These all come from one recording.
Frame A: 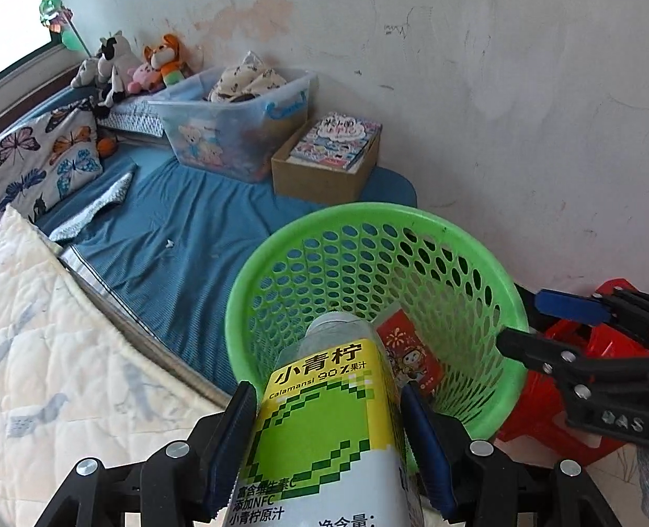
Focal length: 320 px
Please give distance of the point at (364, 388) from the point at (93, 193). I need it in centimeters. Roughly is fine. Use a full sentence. In the real scene, the point at (364, 388) and the point at (93, 193) are separated by 117 cm, point to point.
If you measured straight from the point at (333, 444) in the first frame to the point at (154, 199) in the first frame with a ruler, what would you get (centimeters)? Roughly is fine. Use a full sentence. The point at (333, 444) in the first frame and the point at (154, 199) in the first frame are 92 cm apart.
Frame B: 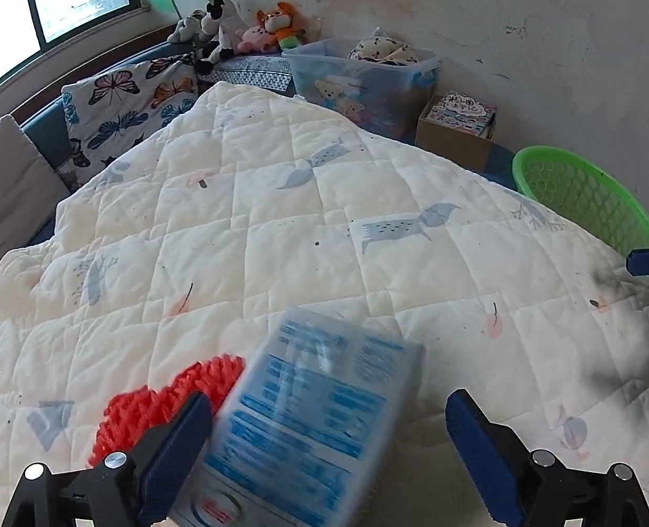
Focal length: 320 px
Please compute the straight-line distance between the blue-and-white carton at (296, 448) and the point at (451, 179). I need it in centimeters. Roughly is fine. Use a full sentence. The real-world distance between the blue-and-white carton at (296, 448) and the point at (451, 179) is approximately 25 cm.
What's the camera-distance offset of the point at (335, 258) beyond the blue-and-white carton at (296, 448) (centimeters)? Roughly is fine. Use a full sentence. Relative to the camera, the point at (335, 258) is deeper than the blue-and-white carton at (296, 448) by 11 cm.
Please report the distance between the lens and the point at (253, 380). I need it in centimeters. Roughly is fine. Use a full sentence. From the look of it, the point at (253, 380) is 11 cm from the camera.
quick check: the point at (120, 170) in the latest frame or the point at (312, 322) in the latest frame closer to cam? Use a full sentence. Between the point at (120, 170) in the latest frame and the point at (312, 322) in the latest frame, the one closer to the camera is the point at (312, 322) in the latest frame.
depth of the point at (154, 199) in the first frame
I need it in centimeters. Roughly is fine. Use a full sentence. The depth at the point at (154, 199) in the first frame is 82 cm.
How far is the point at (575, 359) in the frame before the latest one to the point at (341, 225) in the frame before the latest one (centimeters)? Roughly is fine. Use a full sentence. The vector from the point at (575, 359) in the frame before the latest one to the point at (341, 225) in the frame before the latest one has a length of 27 cm.
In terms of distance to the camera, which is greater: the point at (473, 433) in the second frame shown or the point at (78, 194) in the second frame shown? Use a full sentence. Of the pair the point at (473, 433) in the second frame shown and the point at (78, 194) in the second frame shown, the one farther out is the point at (78, 194) in the second frame shown.
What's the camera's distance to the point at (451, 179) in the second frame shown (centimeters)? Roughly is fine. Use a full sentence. From the lens, the point at (451, 179) in the second frame shown is about 26 cm away.
